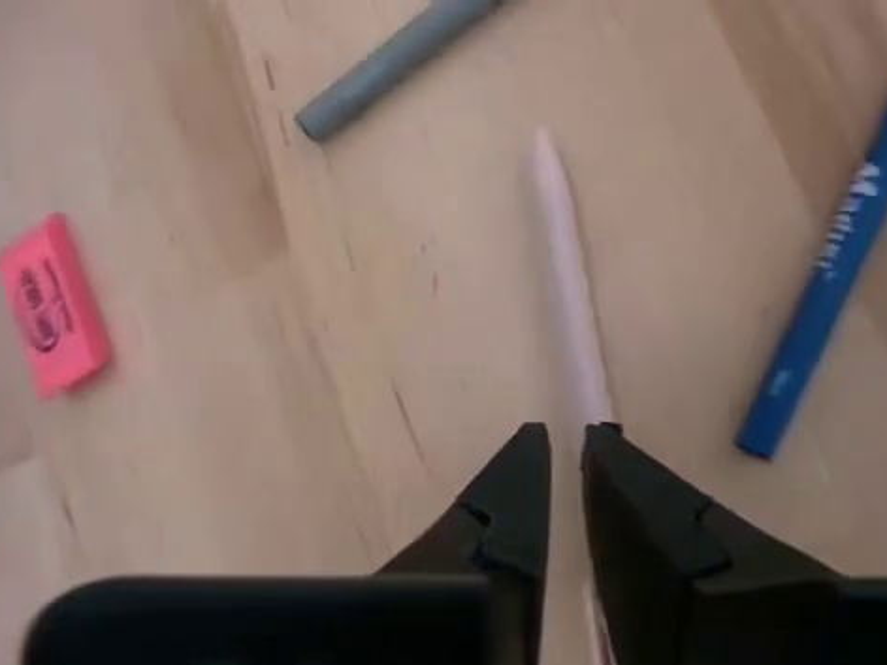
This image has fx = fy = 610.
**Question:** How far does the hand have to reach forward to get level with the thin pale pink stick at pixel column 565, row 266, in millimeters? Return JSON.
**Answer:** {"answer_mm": 35}

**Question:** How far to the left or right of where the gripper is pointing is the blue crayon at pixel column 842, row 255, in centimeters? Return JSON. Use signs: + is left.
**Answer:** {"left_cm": -5.1}

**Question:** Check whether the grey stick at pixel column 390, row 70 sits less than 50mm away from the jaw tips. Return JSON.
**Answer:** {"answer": false}

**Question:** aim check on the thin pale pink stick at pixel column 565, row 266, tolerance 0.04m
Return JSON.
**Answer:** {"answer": true}

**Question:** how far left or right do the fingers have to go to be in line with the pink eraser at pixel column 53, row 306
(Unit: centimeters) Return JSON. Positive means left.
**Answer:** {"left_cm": 13.4}

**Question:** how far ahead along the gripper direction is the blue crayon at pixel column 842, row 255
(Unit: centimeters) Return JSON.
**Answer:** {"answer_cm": 1.7}

